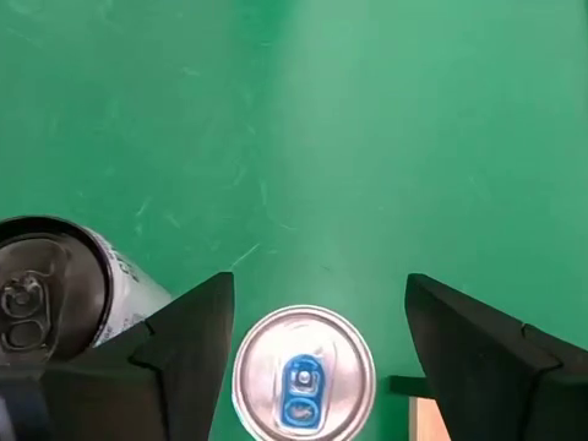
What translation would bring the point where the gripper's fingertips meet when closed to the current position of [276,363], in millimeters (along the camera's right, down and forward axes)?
(-14, 32, 33)

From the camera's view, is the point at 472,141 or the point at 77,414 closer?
the point at 77,414

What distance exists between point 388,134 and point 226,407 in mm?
251

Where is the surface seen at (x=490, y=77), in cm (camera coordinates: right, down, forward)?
(18.8, -13.7, 38.3)

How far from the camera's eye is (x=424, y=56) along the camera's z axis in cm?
38.5

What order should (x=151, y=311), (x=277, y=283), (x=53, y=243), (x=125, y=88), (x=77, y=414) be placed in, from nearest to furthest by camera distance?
(x=77, y=414) < (x=53, y=243) < (x=151, y=311) < (x=277, y=283) < (x=125, y=88)

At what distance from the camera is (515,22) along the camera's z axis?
1.358 ft

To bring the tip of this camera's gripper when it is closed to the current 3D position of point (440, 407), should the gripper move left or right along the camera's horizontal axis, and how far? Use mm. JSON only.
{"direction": "right", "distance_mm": 25}

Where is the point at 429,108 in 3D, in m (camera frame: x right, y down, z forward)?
(0.123, -0.102, 0.362)

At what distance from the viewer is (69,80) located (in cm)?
32.8

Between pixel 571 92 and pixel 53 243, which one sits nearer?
pixel 53 243

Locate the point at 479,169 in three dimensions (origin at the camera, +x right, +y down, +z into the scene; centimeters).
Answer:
(15.9, -4.4, 34.3)

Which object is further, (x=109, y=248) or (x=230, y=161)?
(x=230, y=161)

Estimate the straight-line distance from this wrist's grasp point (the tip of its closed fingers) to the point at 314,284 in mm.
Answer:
185

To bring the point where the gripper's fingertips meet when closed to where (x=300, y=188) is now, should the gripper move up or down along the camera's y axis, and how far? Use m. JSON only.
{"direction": "up", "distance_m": 0.045}

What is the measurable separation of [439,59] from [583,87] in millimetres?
145

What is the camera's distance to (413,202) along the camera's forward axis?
326 mm

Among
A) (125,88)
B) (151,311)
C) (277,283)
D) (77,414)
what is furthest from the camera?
(125,88)

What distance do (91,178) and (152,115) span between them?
2.80 inches

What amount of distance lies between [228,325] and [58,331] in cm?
6.1

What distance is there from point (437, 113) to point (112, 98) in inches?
11.18

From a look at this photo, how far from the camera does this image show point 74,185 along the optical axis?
29.6 centimetres

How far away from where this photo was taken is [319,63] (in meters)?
0.367

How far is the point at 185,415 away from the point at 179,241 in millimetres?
231

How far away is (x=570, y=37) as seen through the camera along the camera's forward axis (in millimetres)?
414

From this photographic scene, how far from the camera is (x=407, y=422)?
266mm

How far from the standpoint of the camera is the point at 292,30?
1.237ft
